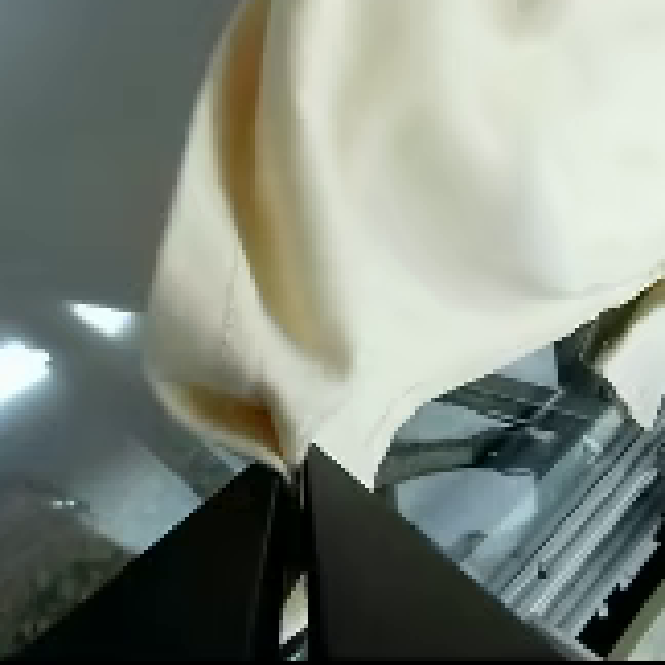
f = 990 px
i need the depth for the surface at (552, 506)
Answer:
58.4 centimeters.
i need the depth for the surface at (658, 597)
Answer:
89.3 centimeters.
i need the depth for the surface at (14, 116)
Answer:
20.9 centimeters.
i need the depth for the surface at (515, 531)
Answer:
55.8 centimeters.
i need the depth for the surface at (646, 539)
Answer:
78.1 centimeters.
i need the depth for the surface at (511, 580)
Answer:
58.5 centimeters.
